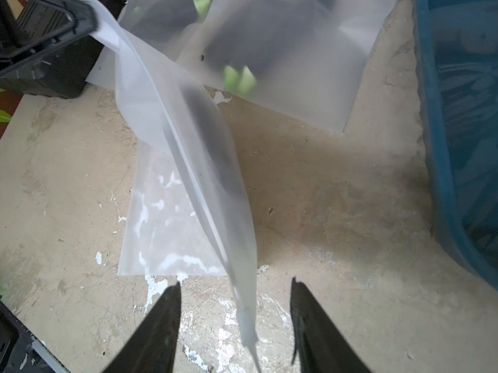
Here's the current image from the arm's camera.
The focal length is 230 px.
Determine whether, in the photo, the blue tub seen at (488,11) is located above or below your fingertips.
Above
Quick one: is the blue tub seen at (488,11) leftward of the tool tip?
No
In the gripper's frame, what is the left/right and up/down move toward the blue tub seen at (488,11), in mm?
Right 254 millimetres, then up 116 millimetres
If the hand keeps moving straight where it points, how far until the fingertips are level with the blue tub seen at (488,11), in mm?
211 millimetres
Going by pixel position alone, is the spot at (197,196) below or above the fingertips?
Above
